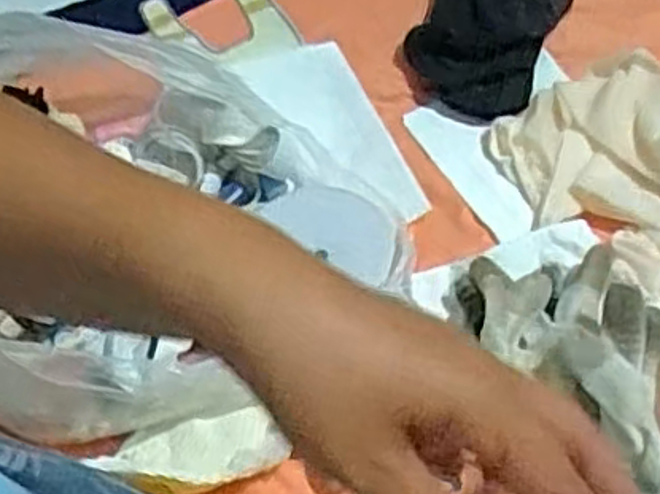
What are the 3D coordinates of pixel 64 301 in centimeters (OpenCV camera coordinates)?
(-10.0, 2.0, 35.7)

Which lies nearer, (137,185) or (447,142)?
(137,185)

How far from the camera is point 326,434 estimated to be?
0.296 meters

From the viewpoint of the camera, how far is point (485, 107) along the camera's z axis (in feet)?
2.353

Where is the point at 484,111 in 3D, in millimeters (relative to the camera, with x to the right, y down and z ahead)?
(119, -104, 716)

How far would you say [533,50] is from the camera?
0.711 metres

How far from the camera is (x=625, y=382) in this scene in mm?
537

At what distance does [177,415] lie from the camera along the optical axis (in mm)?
582

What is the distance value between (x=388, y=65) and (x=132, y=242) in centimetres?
46.4

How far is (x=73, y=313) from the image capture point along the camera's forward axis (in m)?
0.368

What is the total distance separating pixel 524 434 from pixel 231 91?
426 mm

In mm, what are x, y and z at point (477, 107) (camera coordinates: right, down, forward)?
(115, -108, 718)

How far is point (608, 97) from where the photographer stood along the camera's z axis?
0.685 meters

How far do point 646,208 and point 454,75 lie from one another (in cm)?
18.7

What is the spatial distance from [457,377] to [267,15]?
55.1cm

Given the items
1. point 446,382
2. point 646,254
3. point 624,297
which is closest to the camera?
point 446,382

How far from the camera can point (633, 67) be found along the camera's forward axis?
688mm

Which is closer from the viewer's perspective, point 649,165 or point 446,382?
point 446,382

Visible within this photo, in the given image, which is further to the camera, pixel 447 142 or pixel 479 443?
pixel 447 142

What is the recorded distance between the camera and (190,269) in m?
0.309

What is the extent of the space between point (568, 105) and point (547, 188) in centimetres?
7.1

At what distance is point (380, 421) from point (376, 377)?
14 millimetres

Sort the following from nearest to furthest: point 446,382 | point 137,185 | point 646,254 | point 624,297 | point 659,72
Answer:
point 446,382, point 137,185, point 624,297, point 646,254, point 659,72
